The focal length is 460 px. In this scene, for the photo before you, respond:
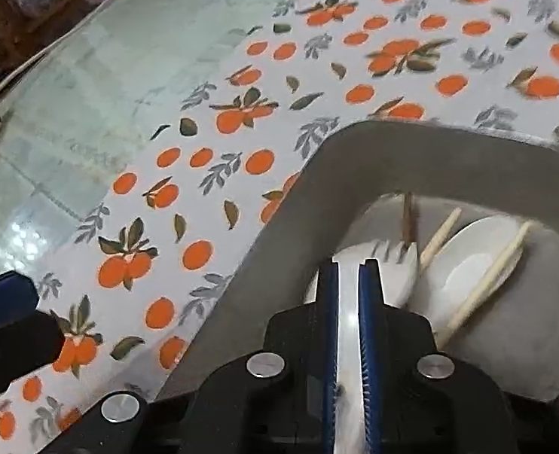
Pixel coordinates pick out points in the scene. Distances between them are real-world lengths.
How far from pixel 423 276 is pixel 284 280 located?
0.201 ft

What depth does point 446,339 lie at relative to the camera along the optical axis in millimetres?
174

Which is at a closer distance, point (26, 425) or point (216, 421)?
point (216, 421)

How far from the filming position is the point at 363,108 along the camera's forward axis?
0.292 metres

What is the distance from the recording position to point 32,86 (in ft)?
2.143

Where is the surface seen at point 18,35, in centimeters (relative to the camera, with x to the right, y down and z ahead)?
(-87.1, -57.4, 124.0)

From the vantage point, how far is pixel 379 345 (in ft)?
0.294

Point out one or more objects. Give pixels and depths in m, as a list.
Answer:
- grey tray [446,153]: 0.192 m

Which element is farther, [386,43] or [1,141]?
[1,141]

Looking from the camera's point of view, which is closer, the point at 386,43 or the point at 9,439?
the point at 9,439

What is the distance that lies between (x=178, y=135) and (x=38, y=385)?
0.219m

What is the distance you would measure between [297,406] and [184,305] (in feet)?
0.628

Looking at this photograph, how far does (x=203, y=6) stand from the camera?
0.537 metres

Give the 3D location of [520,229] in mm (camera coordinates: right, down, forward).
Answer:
(96, 3, 169)

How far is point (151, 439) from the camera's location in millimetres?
72

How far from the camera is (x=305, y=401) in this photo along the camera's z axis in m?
0.078

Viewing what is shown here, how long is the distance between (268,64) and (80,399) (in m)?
0.293

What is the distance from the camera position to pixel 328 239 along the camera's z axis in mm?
227
